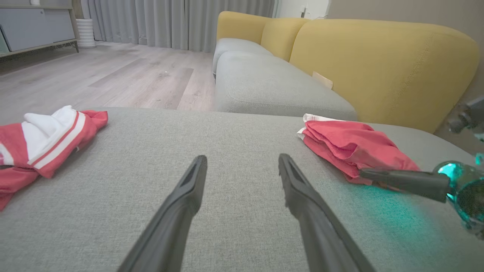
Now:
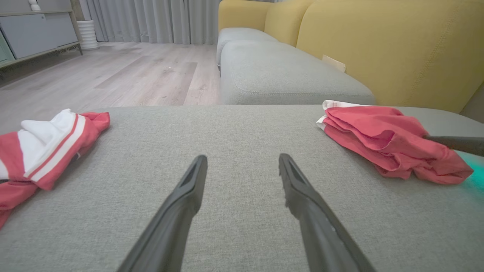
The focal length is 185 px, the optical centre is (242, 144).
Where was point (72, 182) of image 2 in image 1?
[71, 172]
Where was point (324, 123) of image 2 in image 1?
[303, 134]
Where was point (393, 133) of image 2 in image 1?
[356, 146]
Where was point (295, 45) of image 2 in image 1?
[288, 60]
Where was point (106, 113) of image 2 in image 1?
[105, 112]
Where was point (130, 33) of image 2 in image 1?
[129, 34]
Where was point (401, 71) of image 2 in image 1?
[381, 91]
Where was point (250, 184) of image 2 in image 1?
[232, 183]
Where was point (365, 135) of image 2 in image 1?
[335, 146]
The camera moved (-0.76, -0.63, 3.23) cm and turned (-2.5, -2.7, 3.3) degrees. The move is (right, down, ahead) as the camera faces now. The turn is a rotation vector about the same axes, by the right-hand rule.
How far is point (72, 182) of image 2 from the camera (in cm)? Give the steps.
Match in image 1: (71, 172)
Lens distortion: too large to triangulate
Depth by eye ≈ 21.4 cm
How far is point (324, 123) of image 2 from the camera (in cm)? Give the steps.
Match in image 1: (303, 134)
Lens distortion: small
Corrected for the turn = (303, 134) rotated by (2.5, 2.7, -3.3) degrees = (312, 122)
Parallax in x = 312 − 324 = -12 px
Pixels from centre = 312 − 242 = 70 px
Depth = (focal length × move right − pixels from centre × move ahead) ÷ parallax = (185 × (-0.76) − 70 × 3.23) ÷ (-12) = (-140.6 − 226.1) ÷ (-12) = -366.7 ÷ (-12) = 30.6 cm
